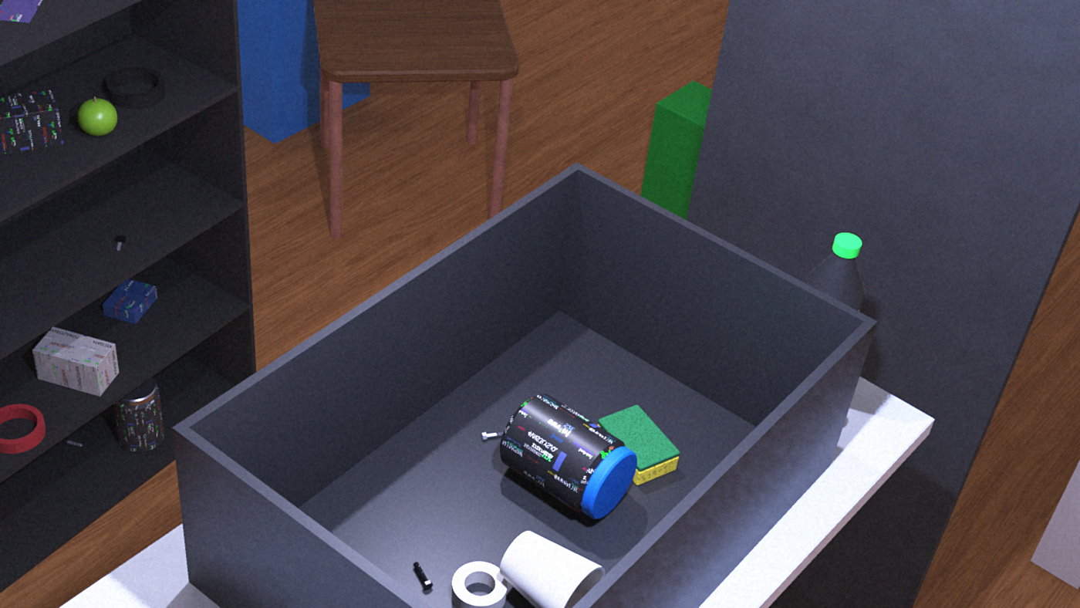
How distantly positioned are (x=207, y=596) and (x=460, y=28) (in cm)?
207.4

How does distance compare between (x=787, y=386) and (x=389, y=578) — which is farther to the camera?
(x=787, y=386)

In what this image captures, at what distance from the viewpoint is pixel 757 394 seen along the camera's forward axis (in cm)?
163.1

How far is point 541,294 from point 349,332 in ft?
1.184

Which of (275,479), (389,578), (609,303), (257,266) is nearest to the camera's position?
(389,578)

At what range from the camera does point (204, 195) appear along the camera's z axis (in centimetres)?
260.9

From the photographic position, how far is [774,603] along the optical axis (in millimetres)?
2415

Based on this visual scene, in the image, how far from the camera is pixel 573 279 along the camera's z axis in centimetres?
173.9

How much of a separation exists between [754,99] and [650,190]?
4.918 ft

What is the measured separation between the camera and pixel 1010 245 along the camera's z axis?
5.871 ft

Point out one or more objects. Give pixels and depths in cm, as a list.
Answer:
- jar (568,456): 148.3 cm

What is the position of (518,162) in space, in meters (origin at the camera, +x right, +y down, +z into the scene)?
(-0.057, -0.367, 3.672)

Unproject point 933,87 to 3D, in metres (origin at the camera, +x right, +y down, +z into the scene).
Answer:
(0.489, -0.268, 1.758)

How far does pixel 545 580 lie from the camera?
1376 mm

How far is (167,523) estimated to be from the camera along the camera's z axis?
2.664m

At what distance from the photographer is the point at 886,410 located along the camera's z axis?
1704mm

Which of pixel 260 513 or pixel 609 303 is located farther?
pixel 609 303

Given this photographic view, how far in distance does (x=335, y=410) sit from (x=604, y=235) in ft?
1.312
